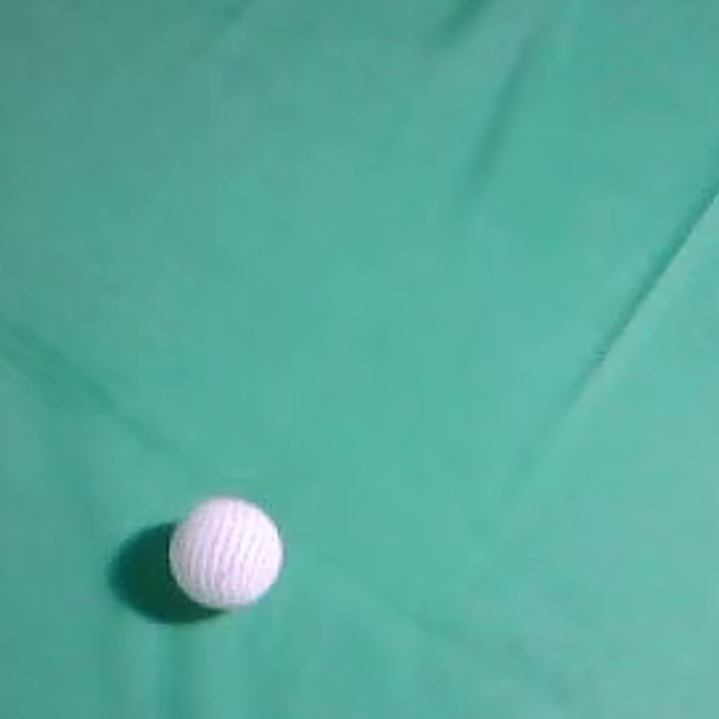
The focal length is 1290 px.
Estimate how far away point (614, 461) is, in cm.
50.9
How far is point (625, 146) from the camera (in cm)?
56.0
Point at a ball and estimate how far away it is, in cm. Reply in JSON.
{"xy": [226, 548], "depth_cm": 45.8}
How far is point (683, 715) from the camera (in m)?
0.473
